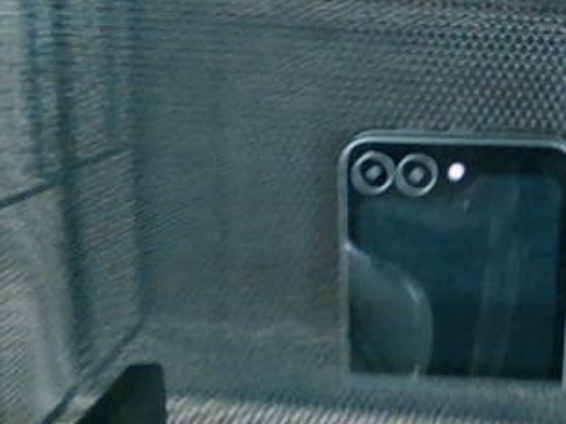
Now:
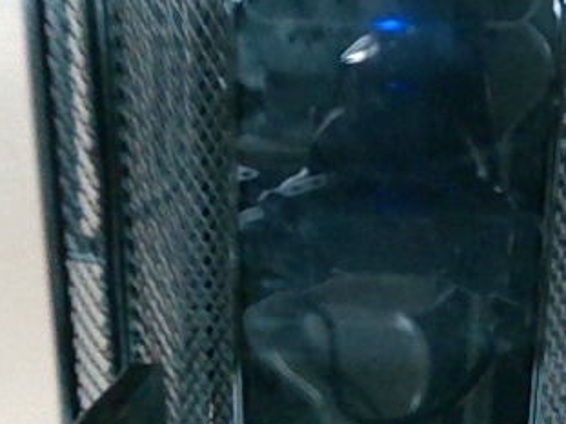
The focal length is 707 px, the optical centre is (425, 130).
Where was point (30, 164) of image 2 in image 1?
out of view
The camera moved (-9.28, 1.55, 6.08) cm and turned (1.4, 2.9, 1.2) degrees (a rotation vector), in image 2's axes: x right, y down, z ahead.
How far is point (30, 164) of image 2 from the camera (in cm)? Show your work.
In image 1: out of view, so can't triangulate
Depth ~ 29.3 cm
